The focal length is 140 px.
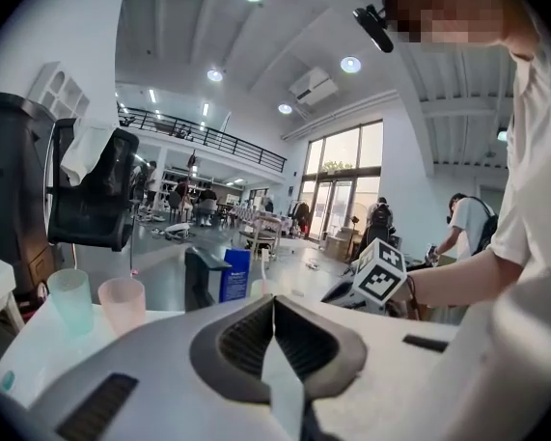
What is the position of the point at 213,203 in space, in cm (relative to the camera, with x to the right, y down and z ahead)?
(-158.0, -44.9, 355.0)

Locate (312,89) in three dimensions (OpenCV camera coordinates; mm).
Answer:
(1090, -3908, 3413)

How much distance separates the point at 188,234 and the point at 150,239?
818 millimetres

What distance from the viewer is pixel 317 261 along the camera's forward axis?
279.6 centimetres

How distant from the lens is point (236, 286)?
0.261m

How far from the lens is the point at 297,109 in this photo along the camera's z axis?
4.784 meters

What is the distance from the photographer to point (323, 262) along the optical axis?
281.3 cm

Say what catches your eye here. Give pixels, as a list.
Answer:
- teal cup (69, 301)
- pink cup (122, 303)

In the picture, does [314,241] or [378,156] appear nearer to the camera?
[378,156]

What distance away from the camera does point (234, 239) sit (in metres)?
3.053

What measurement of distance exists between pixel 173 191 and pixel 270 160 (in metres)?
4.302

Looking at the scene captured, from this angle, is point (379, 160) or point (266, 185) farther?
point (266, 185)

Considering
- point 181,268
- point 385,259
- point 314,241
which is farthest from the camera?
point 314,241

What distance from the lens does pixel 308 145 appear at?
5.748 m

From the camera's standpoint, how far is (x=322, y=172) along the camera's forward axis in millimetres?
5143

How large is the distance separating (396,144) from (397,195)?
1389 millimetres

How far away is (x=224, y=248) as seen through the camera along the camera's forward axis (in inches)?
93.10

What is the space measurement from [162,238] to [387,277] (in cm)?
269.0
